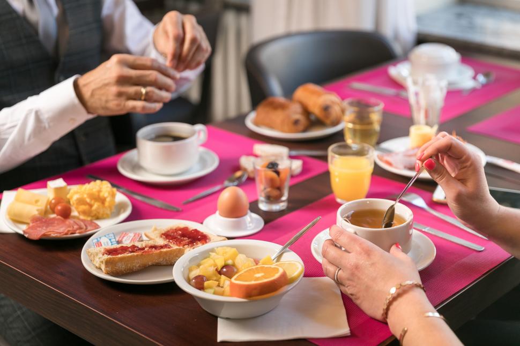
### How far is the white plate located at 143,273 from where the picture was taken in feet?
4

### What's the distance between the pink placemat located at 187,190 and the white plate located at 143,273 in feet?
1

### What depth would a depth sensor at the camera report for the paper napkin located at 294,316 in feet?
4

